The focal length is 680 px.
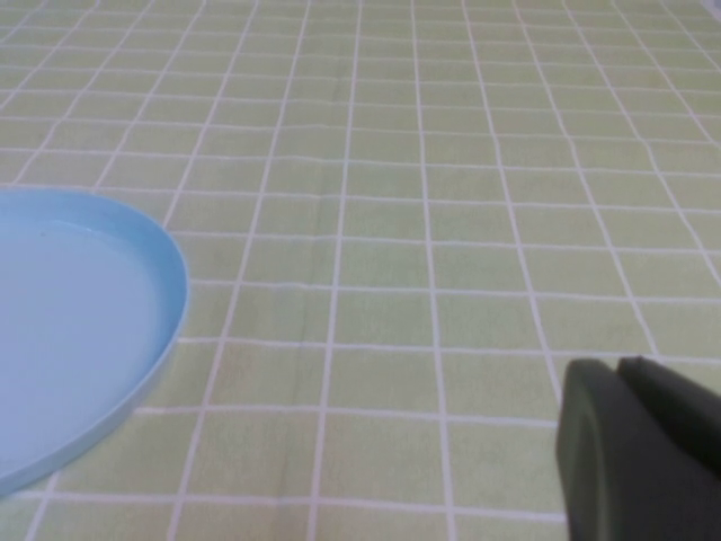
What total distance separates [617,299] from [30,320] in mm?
288

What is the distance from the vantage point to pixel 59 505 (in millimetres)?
256

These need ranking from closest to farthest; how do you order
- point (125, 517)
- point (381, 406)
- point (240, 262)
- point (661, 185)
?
point (125, 517), point (381, 406), point (240, 262), point (661, 185)

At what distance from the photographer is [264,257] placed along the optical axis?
0.371m

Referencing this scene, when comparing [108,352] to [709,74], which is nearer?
[108,352]

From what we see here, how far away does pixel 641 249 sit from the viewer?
1.251ft

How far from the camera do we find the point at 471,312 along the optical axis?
1.116 feet

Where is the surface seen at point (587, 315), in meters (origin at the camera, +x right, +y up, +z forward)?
(0.113, -0.015, 0.340)

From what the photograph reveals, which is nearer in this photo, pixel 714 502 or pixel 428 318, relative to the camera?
pixel 714 502

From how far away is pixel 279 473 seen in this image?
0.878 feet

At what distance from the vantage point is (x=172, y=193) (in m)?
0.417

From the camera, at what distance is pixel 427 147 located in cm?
46.6

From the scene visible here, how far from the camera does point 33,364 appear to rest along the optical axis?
305 mm

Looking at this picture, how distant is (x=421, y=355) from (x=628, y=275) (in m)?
0.128

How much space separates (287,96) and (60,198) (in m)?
0.204

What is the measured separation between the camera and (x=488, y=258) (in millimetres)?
373

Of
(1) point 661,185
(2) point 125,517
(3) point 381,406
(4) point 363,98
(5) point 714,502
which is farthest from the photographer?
(4) point 363,98

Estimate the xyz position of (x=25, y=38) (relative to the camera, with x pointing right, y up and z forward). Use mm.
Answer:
(-289, 214, 597)

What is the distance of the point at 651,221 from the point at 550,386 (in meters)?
0.154

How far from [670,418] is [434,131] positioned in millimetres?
409

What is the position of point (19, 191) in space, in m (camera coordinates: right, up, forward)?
(-0.185, 0.052, 0.377)

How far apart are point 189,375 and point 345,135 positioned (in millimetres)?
233
